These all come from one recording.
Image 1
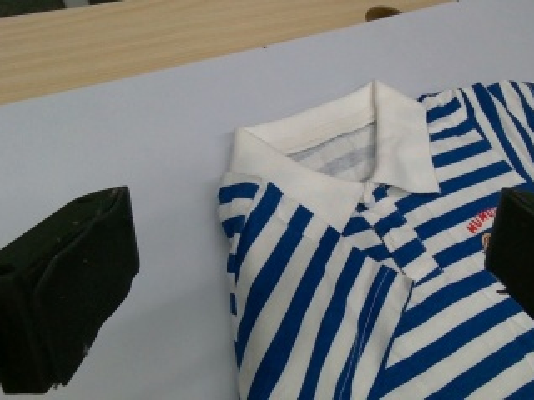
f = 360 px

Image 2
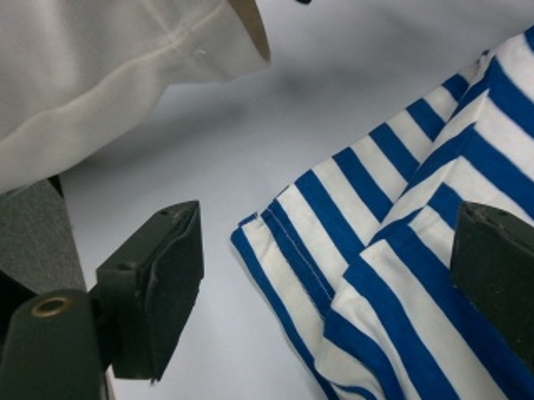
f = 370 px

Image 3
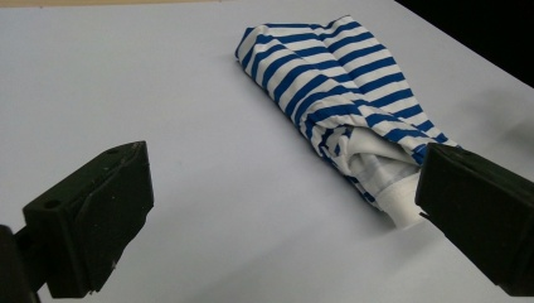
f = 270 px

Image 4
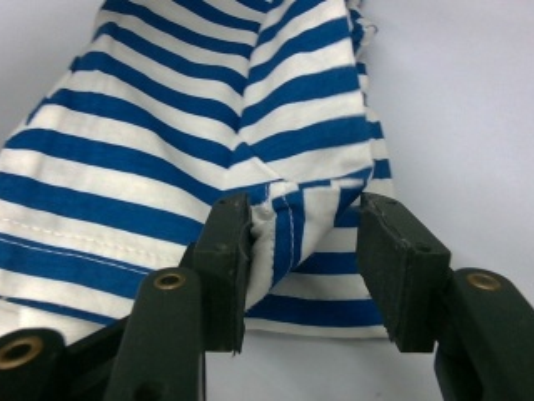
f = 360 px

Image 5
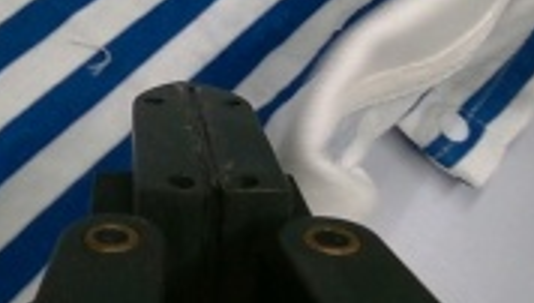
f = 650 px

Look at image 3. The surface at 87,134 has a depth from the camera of 18.9 cm.
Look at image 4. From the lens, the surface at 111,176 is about 14.4 cm away.
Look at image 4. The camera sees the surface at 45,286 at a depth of 12.5 cm.
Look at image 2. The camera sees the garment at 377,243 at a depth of 11.9 cm.
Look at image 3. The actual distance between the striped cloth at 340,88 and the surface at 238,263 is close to 14.8 cm.
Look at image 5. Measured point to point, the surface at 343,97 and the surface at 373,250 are 5.5 cm apart.
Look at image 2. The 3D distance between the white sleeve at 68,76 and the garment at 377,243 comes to 11.6 cm.
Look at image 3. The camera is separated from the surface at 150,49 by 26.5 cm.
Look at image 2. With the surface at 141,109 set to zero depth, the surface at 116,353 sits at -7.0 cm.
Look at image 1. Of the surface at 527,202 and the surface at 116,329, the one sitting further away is the surface at 116,329.
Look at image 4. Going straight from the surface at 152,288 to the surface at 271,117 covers 10.2 cm.
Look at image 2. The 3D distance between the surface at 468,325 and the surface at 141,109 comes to 12.9 cm.
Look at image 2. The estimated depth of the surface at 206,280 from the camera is 15.0 cm.
